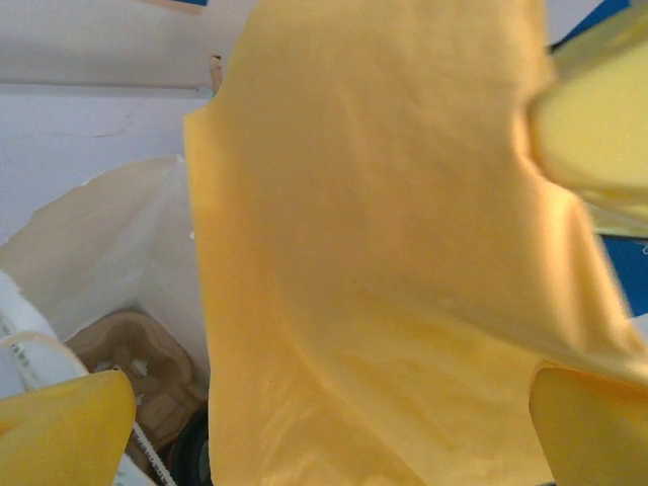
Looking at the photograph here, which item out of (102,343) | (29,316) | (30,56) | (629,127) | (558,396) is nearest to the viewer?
(629,127)

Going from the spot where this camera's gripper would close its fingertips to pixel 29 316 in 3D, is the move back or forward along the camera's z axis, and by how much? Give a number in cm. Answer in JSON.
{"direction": "forward", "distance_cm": 6.7}

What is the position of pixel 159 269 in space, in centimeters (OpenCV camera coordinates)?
(-13.1, 2.2, 31.4)

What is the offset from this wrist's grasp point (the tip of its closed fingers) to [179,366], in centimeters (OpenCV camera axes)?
(-14.1, 8.4, 28.7)

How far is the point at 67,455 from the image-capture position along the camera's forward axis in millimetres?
73

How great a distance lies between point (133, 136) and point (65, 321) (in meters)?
0.325

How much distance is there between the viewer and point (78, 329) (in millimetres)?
343

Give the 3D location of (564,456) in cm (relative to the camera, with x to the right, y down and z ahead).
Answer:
(5.0, 4.5, 8.2)

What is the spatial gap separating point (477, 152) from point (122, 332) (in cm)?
39.4

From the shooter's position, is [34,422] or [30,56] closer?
[34,422]

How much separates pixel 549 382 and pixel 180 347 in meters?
0.362

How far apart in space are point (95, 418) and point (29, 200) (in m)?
0.451

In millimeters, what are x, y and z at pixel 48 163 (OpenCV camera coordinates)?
(-323, -92, 461)

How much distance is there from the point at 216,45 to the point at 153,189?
18.72 inches

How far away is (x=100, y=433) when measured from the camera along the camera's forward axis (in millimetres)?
83

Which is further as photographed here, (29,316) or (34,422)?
(29,316)

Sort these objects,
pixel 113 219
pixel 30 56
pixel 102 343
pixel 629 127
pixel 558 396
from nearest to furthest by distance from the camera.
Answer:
pixel 629 127
pixel 558 396
pixel 113 219
pixel 102 343
pixel 30 56

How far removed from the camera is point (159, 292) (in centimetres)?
34.5

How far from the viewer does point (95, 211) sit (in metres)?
0.212

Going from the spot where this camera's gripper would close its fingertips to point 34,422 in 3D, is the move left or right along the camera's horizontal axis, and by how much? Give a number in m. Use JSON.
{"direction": "left", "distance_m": 0.052}

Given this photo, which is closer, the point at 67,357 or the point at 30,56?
the point at 67,357

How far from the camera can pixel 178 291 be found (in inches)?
12.64

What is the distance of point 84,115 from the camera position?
1.690ft

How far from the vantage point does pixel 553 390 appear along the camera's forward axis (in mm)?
85

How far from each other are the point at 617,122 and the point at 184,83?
0.694m

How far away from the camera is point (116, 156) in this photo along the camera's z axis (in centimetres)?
51.0

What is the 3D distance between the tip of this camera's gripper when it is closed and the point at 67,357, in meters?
0.126
